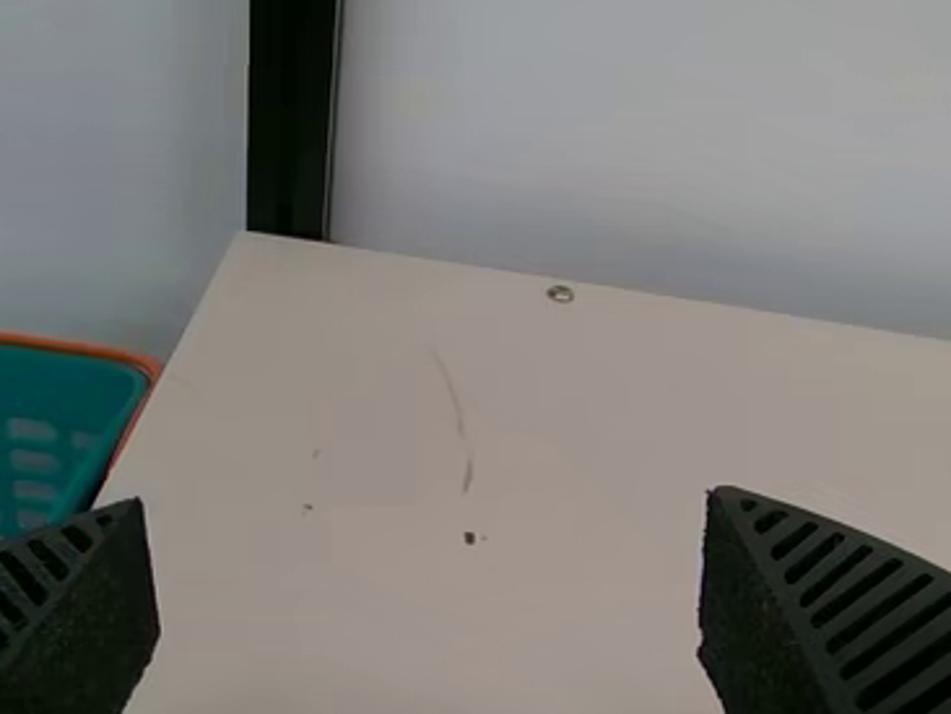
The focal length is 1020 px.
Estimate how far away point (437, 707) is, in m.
0.299
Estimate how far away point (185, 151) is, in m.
0.548
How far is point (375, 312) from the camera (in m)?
0.476
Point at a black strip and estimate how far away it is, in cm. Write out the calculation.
Pixel: (305, 53)
Edge pixels: (250, 64), (336, 69)
Span in pixels = √((336 − 250)² + (69 − 64)²) = 86 px
True span ≈ 4.0 cm
Distance from the camera = focal length × true span ÷ span in pixels = 1020 × 4.0 ÷ 86 = 47.4 cm
